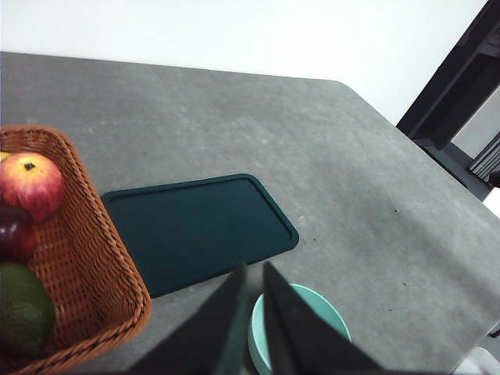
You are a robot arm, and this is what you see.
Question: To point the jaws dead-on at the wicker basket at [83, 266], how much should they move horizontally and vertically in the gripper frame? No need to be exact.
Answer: 7in left, 5in down

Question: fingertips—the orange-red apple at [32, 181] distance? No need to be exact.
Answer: 13in

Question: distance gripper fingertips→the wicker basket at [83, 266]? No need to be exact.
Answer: 13in

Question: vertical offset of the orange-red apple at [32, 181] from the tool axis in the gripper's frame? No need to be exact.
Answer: 2in down

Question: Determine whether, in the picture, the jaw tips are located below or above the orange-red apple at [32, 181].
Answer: below

